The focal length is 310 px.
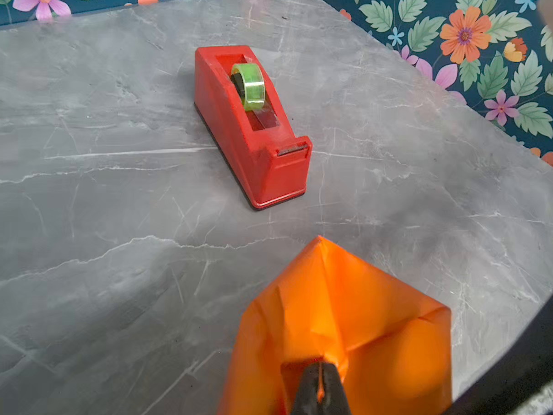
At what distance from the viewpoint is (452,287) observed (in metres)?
0.293

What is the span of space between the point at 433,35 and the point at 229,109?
47.9cm

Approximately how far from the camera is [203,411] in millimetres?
212

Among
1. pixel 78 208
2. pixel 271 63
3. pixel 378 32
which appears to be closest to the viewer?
pixel 78 208

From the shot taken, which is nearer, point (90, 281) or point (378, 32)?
point (90, 281)

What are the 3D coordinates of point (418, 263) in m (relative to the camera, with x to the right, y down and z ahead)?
(0.148, 0.055, 0.301)

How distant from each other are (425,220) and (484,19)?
39.7 centimetres

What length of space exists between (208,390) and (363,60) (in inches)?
20.25

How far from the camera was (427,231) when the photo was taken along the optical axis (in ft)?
1.085

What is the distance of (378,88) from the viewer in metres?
0.482

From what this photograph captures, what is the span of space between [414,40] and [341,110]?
0.294 metres

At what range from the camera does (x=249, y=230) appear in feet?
0.957

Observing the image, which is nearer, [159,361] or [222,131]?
[159,361]

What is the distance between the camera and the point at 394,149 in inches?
15.78

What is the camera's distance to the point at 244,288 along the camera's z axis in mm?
261

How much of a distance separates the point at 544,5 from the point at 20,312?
298mm

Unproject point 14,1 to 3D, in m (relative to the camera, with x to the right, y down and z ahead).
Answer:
(-0.284, -0.214, 0.389)

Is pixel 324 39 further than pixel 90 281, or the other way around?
pixel 324 39

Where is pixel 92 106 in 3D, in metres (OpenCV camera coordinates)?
(-0.180, -0.095, 0.342)

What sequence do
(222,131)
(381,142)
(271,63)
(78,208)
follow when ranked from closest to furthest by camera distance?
(78,208), (222,131), (381,142), (271,63)

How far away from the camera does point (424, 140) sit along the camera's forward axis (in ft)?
1.404

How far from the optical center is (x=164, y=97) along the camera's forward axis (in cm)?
37.0

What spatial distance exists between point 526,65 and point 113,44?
62.9 cm
